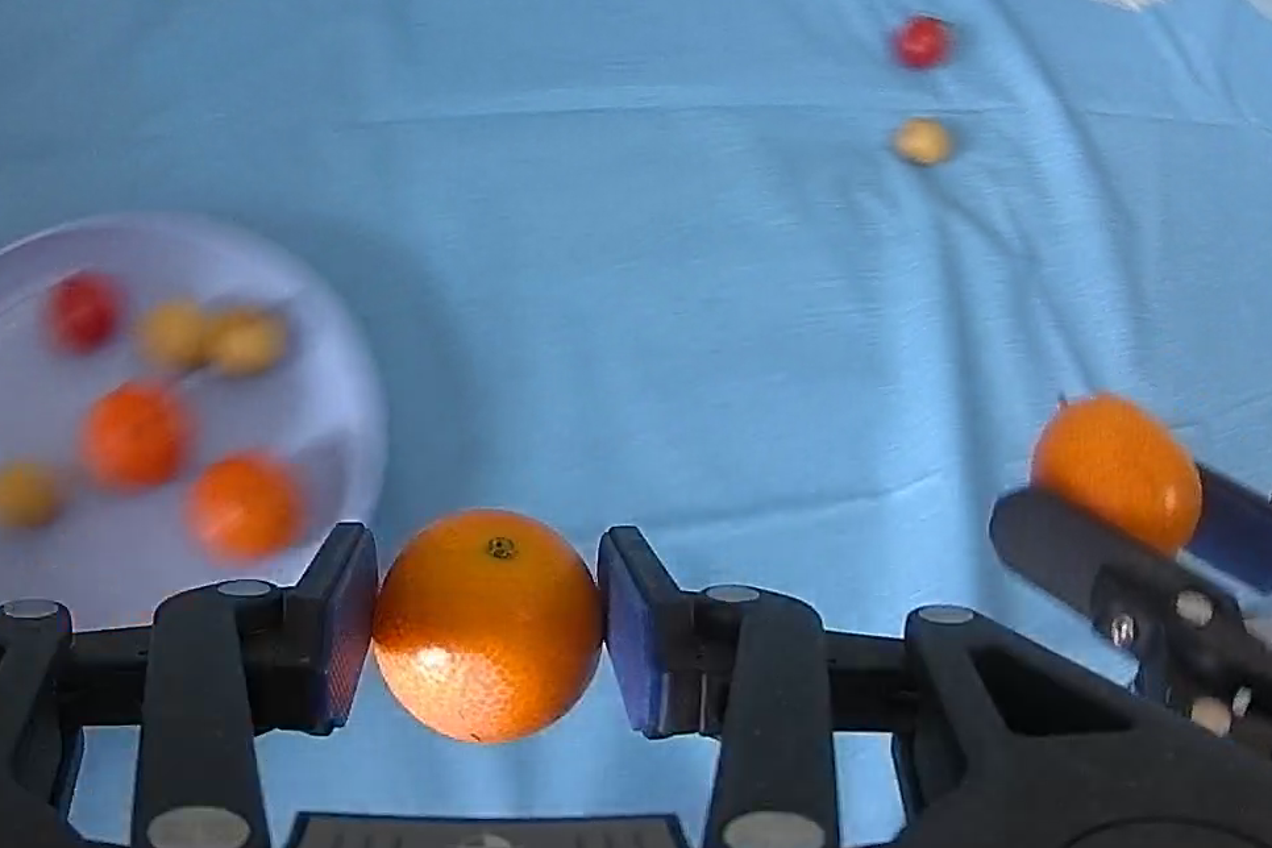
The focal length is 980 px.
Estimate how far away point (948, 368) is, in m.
0.404
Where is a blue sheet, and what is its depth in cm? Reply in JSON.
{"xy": [640, 260], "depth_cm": 42.1}
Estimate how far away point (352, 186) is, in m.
0.424
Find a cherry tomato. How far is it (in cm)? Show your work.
Position in the image: (84, 307)
Edges: (82, 271), (82, 352)
Span in pixels = 352 - 271 = 81 px
Real span ~ 3.1 cm
Distance from the camera = focal length * real span / span in pixels = 980 * 3.1 / 81 = 37.5 cm
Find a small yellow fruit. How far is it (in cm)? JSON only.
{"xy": [19, 498], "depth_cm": 30.9}
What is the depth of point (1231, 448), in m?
0.397
